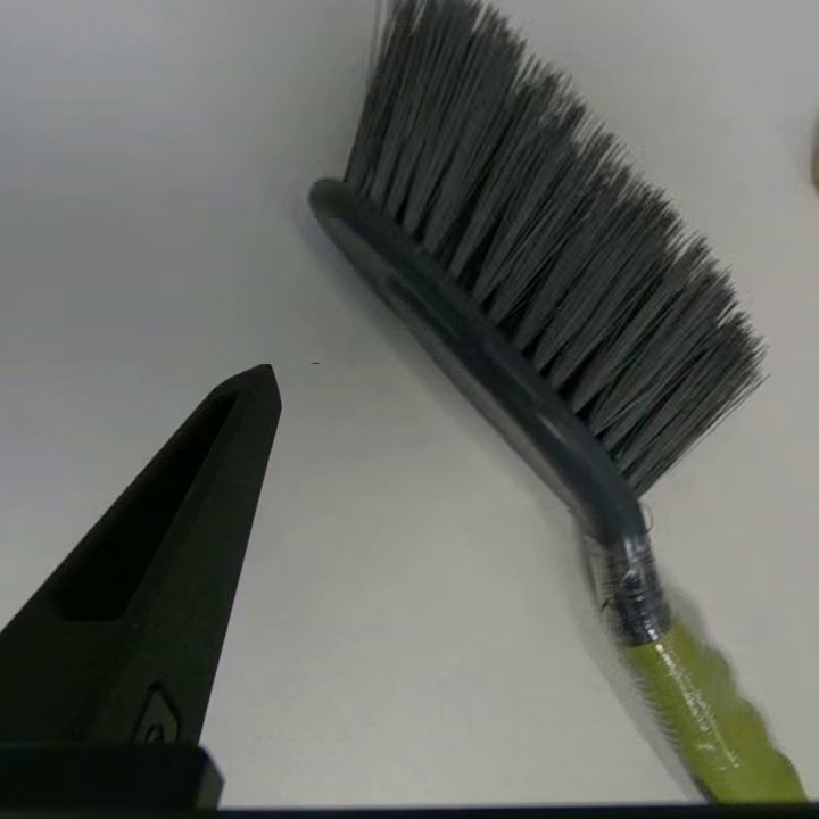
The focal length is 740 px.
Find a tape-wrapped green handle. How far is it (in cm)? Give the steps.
Location: (744, 771)
Edges: (677, 746), (747, 702)
Span in pixels = sqrt((747 - 677)**2 + (746 - 702)**2) = 83 px
Physical span ~ 2.6 cm
Depth = focal length * physical span / span in pixels = 740 * 2.6 / 83 = 23.2 cm
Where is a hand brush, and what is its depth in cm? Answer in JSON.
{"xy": [522, 248], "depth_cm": 19.3}
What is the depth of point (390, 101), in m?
0.193
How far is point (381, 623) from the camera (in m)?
0.225
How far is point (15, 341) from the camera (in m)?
0.205
